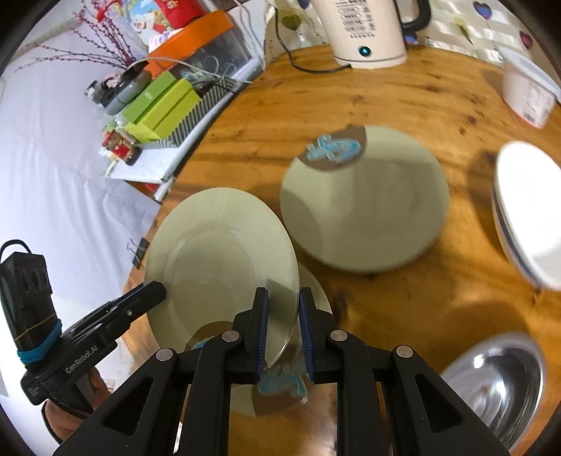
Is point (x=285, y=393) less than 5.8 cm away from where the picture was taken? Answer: no
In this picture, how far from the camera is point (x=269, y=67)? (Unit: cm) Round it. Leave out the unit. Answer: 41
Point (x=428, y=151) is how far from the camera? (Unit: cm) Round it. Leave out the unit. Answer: 15
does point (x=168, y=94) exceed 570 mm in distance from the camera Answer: no
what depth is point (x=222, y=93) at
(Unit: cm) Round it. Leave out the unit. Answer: 43
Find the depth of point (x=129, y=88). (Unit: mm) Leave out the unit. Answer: 318
